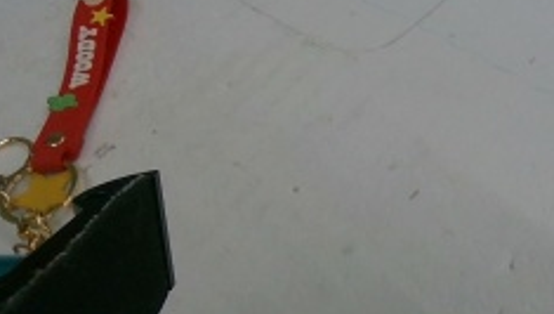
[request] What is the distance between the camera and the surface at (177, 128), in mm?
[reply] 222 mm
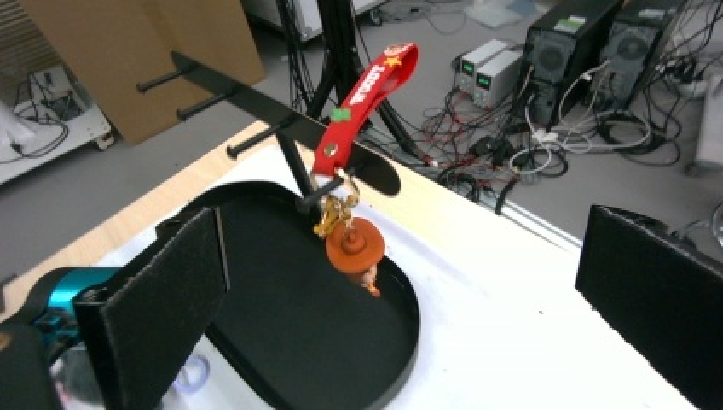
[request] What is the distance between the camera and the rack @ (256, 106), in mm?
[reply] 245 mm
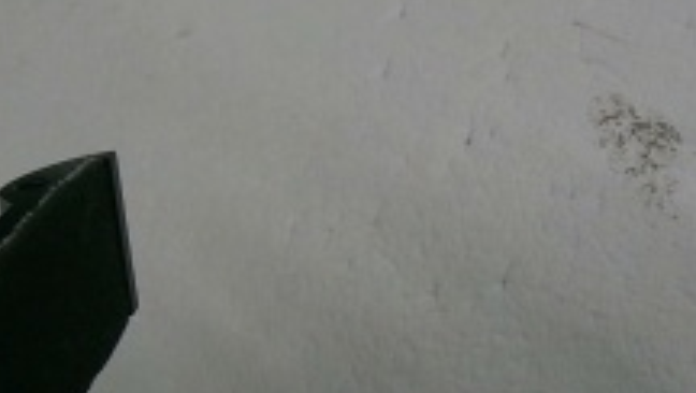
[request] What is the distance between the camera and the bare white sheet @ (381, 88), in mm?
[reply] 164 mm
